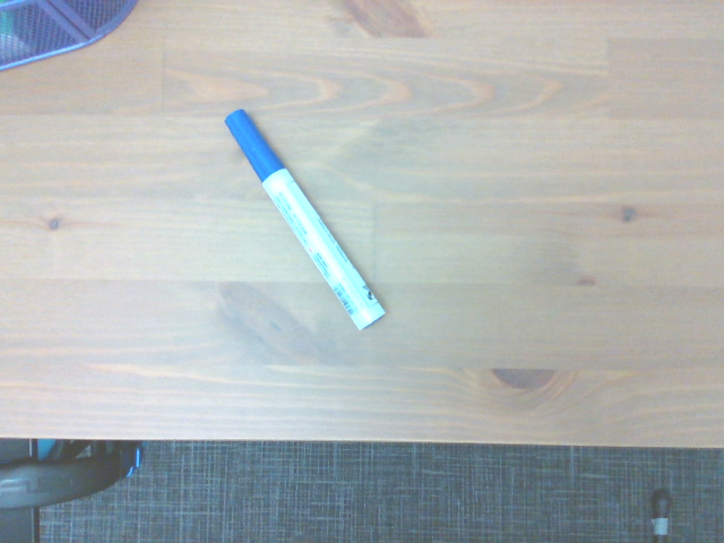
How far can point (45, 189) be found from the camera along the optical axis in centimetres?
38.4

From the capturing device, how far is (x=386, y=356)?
381 mm

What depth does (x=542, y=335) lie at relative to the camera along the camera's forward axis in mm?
381

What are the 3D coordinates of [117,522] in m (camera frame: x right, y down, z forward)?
(-0.406, 0.423, 1.141)

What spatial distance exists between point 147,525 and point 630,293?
99.9 centimetres

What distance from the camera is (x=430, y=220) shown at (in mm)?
384

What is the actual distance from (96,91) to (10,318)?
0.135 metres

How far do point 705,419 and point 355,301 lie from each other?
20.2 cm

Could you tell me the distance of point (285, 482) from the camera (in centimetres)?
114.2

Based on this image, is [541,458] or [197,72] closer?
[197,72]

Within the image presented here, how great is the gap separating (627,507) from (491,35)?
0.977 m

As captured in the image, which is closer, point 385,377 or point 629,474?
point 385,377

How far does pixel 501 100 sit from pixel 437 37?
51mm

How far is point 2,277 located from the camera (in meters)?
0.382

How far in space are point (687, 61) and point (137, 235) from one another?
323 millimetres

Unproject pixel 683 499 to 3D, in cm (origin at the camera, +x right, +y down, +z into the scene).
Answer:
(52.4, 38.4, 113.5)

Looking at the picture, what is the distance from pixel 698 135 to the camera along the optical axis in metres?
0.387

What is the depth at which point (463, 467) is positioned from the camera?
113.6 centimetres

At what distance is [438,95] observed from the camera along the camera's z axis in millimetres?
387

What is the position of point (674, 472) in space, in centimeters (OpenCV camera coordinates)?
(51.0, 34.0, 113.6)

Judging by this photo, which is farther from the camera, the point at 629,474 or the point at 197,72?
the point at 629,474
